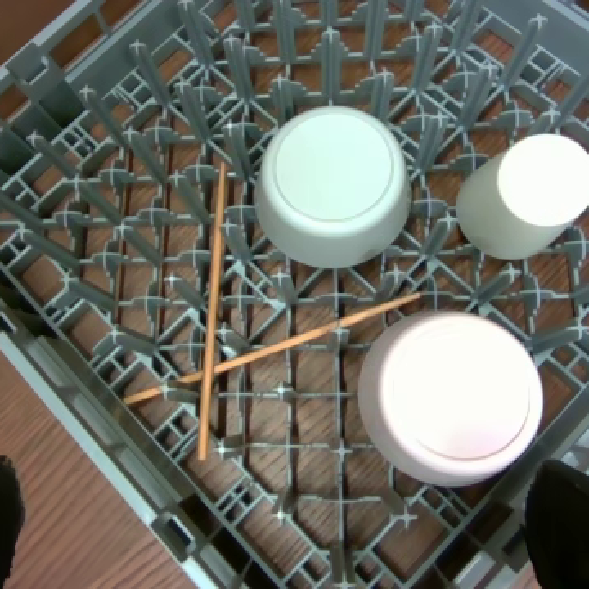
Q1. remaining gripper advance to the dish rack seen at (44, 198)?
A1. About 38.4 cm

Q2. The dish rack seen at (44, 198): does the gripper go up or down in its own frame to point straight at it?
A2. Down

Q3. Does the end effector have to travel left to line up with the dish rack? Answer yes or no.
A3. Yes

